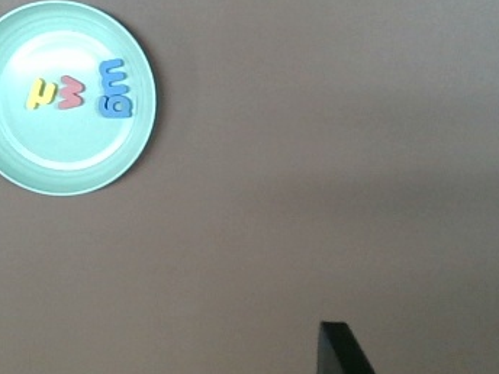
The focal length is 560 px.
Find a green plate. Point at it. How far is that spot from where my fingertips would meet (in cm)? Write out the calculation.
Where the fingertips would meet: pixel (153, 349), depth ≈ 16.4 cm
Green plate: pixel (60, 83), depth ≈ 59.0 cm
Ahead = object depth - fingertip depth = 59.0 - 16.4 = 42.6 cm
Right of the fingertips ≈ -12.4 cm
Down from the fingertips ≈ -11.8 cm
Total distance = √(ahead² + right² + down²) = √(42.6² + (-12.4)² + (-11.8)²) = 45.9 cm
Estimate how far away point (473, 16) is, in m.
0.574
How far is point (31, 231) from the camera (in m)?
0.620
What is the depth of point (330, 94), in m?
0.589
